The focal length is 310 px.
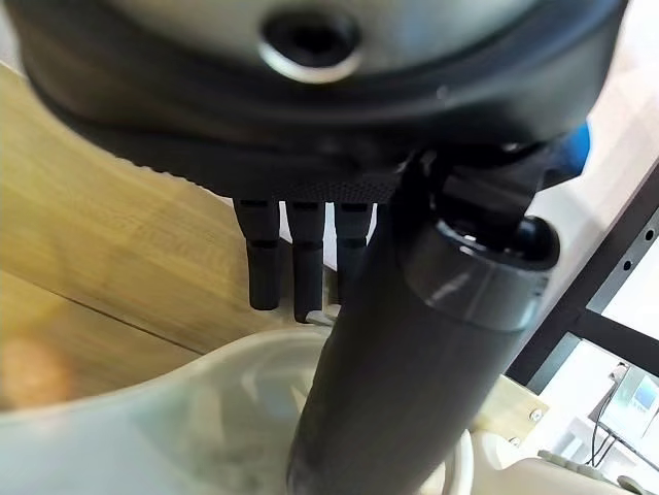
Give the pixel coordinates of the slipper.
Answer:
[154,401]

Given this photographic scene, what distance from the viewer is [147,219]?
0.137m

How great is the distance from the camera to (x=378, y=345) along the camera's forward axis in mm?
64

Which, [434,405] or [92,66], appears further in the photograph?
[434,405]

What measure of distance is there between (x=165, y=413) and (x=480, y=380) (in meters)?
0.151

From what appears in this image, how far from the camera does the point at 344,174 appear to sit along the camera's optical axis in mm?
61

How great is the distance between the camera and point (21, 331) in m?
0.128

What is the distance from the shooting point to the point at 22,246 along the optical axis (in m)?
0.125

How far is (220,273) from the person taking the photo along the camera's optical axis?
15.2 cm

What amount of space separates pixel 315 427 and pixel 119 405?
0.117 m

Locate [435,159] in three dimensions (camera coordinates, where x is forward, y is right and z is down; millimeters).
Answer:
(57, 16, -18)

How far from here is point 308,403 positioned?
0.088 metres

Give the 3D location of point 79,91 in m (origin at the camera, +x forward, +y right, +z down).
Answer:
(0.046, -0.039, -0.025)

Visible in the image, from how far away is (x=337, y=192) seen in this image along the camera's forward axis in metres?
0.069

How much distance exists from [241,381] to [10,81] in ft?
0.502

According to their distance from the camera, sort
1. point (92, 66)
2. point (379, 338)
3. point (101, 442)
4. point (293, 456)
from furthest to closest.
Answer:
point (101, 442) > point (293, 456) > point (379, 338) > point (92, 66)
